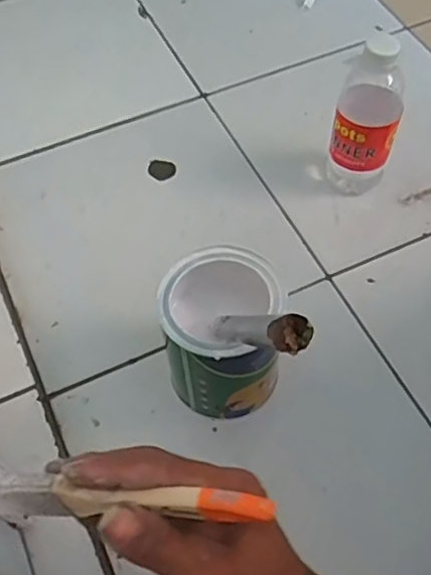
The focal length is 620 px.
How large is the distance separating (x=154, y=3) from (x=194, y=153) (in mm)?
304

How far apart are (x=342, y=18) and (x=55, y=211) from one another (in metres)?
0.49

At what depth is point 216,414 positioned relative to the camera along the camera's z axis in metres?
0.55

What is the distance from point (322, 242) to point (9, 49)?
0.53 meters

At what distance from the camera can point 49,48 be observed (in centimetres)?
87.4

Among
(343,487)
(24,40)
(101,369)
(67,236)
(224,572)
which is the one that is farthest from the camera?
(24,40)

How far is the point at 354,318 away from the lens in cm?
60.0

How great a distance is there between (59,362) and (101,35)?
499mm

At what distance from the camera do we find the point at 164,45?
855mm

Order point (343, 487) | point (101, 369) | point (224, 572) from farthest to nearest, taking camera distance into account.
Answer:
1. point (101, 369)
2. point (343, 487)
3. point (224, 572)

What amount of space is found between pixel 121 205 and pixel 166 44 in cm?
29.0

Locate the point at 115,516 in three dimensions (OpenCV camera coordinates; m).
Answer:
(-0.047, 0.107, 0.283)

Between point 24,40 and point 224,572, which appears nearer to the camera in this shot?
point 224,572

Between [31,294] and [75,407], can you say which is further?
[31,294]

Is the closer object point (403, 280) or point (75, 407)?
point (75, 407)

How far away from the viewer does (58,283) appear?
2.075ft

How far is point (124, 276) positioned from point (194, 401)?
15.9 centimetres

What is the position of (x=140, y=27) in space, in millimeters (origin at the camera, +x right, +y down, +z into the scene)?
(-102, -353, 871)

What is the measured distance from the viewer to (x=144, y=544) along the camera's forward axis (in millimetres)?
284

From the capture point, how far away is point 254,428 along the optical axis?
1.762 feet

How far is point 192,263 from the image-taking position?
0.49 meters

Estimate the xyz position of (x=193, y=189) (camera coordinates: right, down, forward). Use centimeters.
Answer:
(-2.4, -10.8, 70.1)

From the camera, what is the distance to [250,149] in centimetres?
73.3
